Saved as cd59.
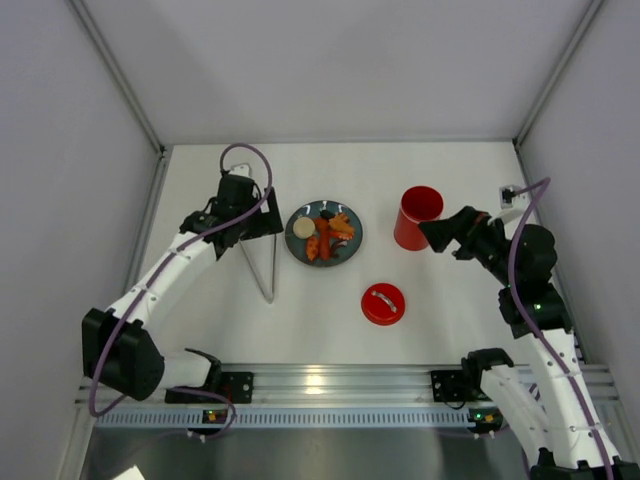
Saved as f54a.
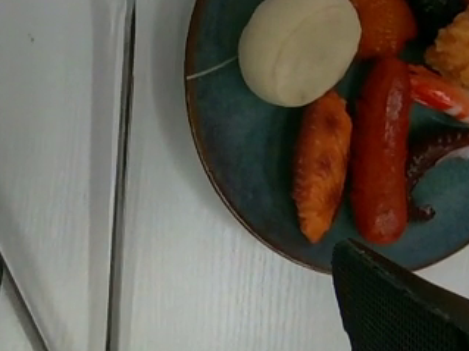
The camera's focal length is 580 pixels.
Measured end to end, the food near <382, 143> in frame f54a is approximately 9.4 cm.
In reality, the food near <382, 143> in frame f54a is 2.8 cm wide.
